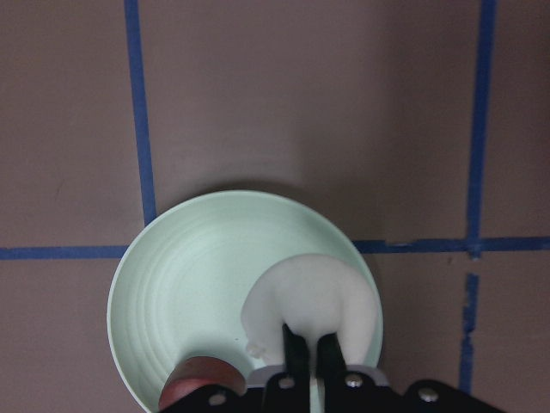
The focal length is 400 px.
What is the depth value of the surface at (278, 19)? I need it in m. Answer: About 0.273m from the camera.
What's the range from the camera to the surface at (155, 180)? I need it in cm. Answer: About 29.8cm.
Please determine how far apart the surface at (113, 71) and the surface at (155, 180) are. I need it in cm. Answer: 8.3cm
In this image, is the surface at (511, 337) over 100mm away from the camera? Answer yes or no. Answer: Yes
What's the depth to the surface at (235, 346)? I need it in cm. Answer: I'd estimate 31.0cm.
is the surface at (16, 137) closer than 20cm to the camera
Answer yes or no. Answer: No
